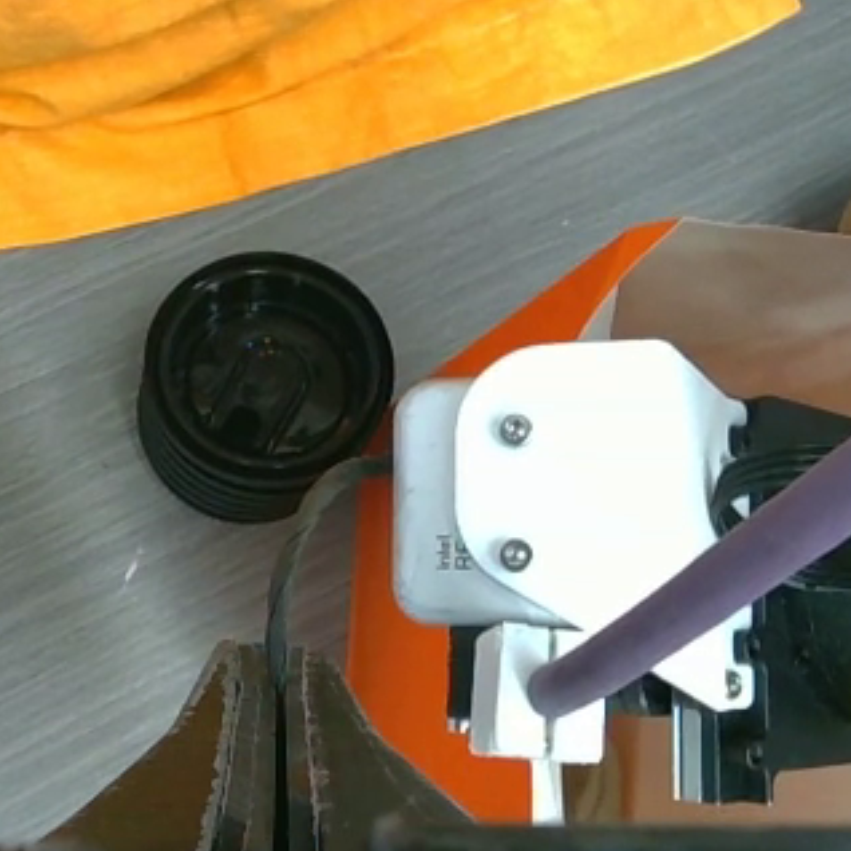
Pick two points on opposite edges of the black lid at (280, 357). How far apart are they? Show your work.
Real size ≈ 10.3 cm
Edge pixels: (155, 469), (358, 289)
Apparent size = √((358 - 155)² + (469 - 289)²) = 271 px
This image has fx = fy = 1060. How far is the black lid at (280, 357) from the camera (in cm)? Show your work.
Distance from the camera = focal length × real size / apparent size = 1060 × 10.3 / 271 = 40.3 cm
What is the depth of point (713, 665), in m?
0.19
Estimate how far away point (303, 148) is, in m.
0.46
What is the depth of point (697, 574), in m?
0.11
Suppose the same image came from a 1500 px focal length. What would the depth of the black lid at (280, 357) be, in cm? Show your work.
Distance from the camera = focal length × real size / apparent size = 1500 × 10.3 / 271 = 57.0 cm
